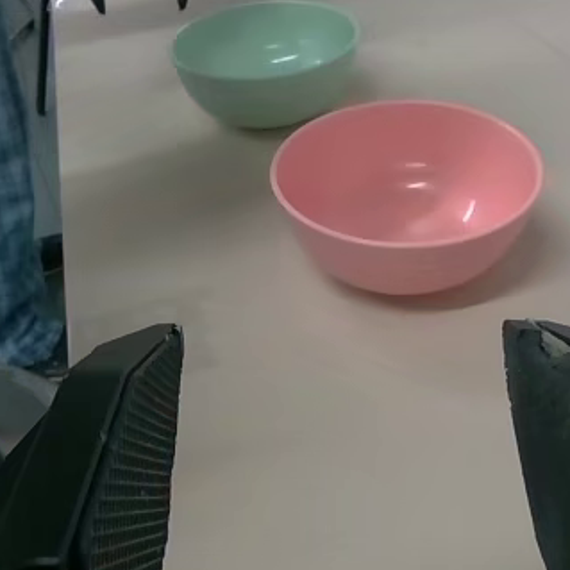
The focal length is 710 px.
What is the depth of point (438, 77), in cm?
51.6
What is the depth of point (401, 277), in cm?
31.3
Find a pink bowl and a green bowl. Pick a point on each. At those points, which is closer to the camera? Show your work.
Pink bowl: pixel (408, 195), depth ~ 38.8 cm
Green bowl: pixel (288, 54), depth ~ 52.0 cm
Comparison: 38.8 < 52.0
Closer to the camera: pink bowl
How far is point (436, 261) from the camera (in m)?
0.302
